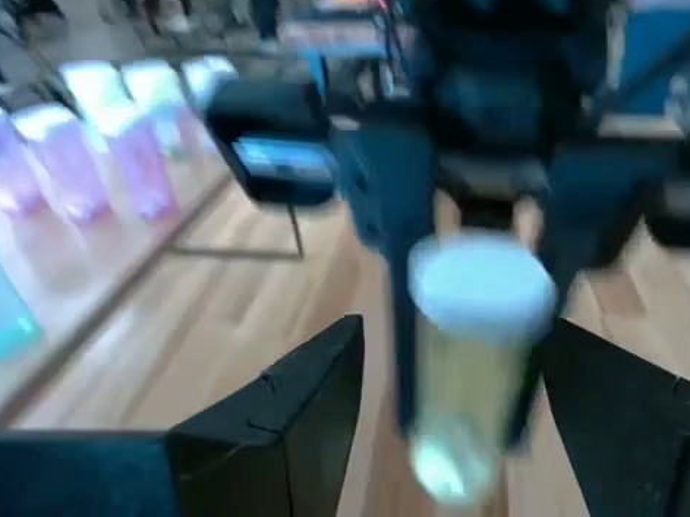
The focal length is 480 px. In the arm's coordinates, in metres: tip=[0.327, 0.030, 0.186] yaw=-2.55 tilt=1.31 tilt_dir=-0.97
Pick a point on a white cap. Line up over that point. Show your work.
White cap: at (481, 283)
Where the gripper would land: (461, 339)
Offset right in the picture ≈ 0.002 m
Offset up in the picture ≈ -0.005 m (measured in the arm's xy plane; from this camera angle, the point appears above the landing spot)
Picture right, in the arm's axes = (cos(yaw), sin(yaw)) = (cos(-2.55), sin(-2.55)) = (-0.830, -0.558)
Picture up, in the arm's axes = (-sin(yaw), cos(yaw)) = (0.558, -0.830)
Move = offset right × picture right + offset up × picture up = 0.002 × (-0.830, -0.558) + (-0.005) × (0.558, -0.830) = (-0.004, 0.003) m
Goal = tip + move = (0.327, 0.030) + (-0.004, 0.003) = (0.323, 0.033) m
Distance to move = √((-0.004)² + 0.003²) = 0.005 m
Already lined up (within 0.02 m)? 0.005 < 0.02, so yes
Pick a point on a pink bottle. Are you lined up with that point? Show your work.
Pink bottle: at (52, 128)
Where the gripper would land: (461, 339)
Offset right in the picture ≈ -0.205 m
Offset up in the picture ≈ 0.165 m
Picture right, in the arm's axes = (cos(yaw), sin(yaw)) = (cos(-2.55), sin(-2.55)) = (-0.830, -0.558)
Picture up, in the arm's axes = (-sin(yaw), cos(yaw)) = (0.558, -0.830)
Move = offset right × picture right + offset up × picture up = -0.205 × (-0.830, -0.558) + 0.165 × (0.558, -0.830) = (0.262, -0.023) m
Goal = tip + move = (0.327, 0.030) + (0.262, -0.023) = (0.589, 0.007) m
Distance to move = √(0.262² + (-0.023)²) = 0.263 m
Lined up (within 0.02 m)? 0.263 ≥ 0.02, so no
